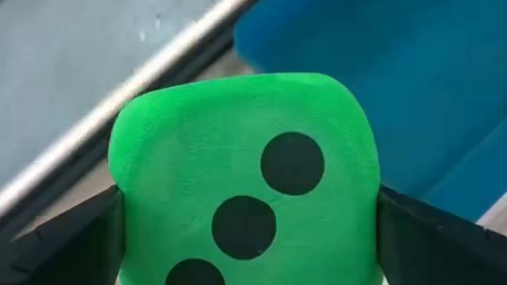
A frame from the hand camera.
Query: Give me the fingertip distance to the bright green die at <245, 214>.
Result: 12 mm
